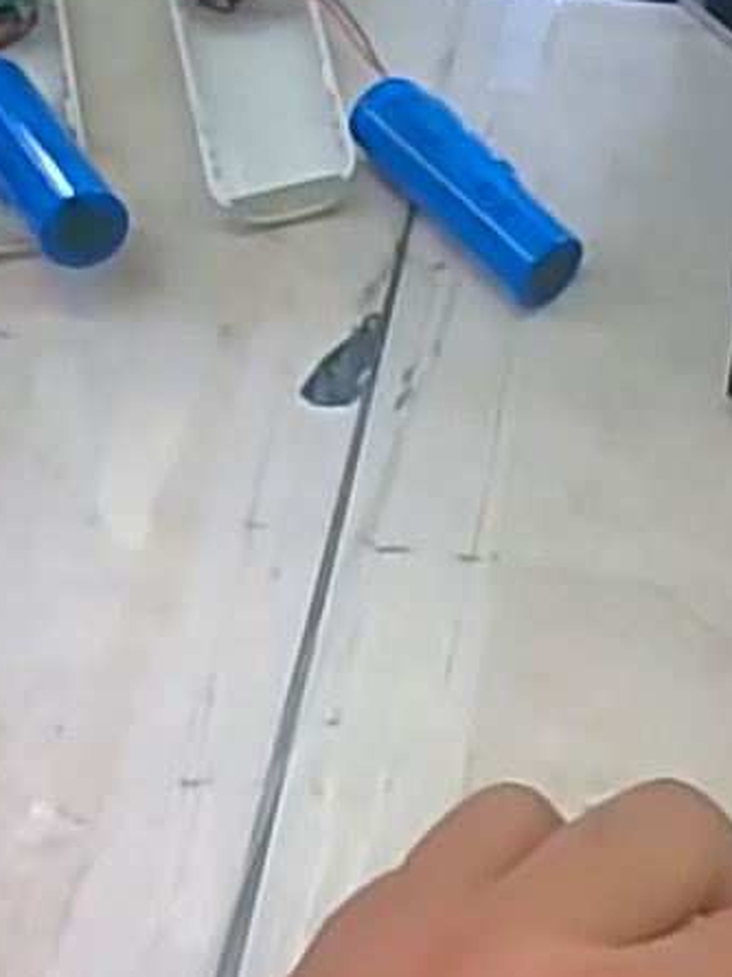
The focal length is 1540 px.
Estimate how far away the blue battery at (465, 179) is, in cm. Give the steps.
Opposite edges: (364, 90), (566, 288)
Physical span: about 7.4 cm
Span in pixels = sqrt((566 - 364)^2 + (288 - 90)^2) = 283 px
Depth = focal length * physical span / span in pixels = 1540 * 7.4 / 283 = 40.3 cm
